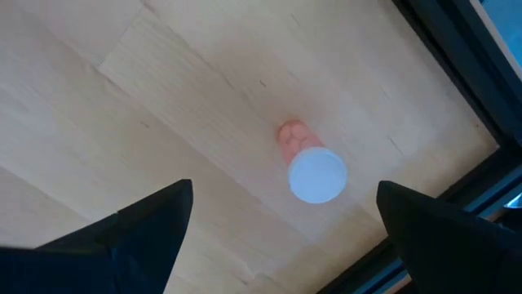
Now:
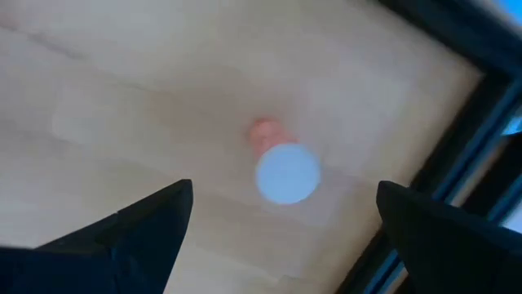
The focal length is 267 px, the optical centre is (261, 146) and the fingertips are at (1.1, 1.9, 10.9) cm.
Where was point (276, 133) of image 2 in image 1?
[309, 137]
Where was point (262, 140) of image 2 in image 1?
[294, 140]
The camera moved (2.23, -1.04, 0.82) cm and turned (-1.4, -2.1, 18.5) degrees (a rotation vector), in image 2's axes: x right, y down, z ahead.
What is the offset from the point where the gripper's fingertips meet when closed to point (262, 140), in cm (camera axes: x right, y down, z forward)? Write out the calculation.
Same point in image 1: (294, 140)
Lens distortion: small
With the camera's turn undone = (294, 140) rotated by (1.4, 2.1, -18.5) degrees = (299, 122)
Shift in x = 299 - 262 = 37 px
Pixels from centre = 299 - 261 = 38 px
Depth = (focal length · move right - pixels from centre · move ahead) / shift = (267 · 2.23 - 38 · 0.82) / 37 = (595.41 - 31.16) / 37 = 564.25 / 37 = 15.2 cm
Right of the camera = (x - centre x) · depth / focal length = (262 - 261) · 15.2 / 267 = 0.1 cm
Down from the camera = (y - centre y) · depth / focal length = (140 - 146) · 15.2 / 267 = -0.3 cm
Offset = (right, down, depth) - fingertips = (0.1, -0.3, 15.2) - (1.1, 1.9, 10.9) = (-1.0, -2.2, 4.3) cm
Is that point where the fingertips would close? no
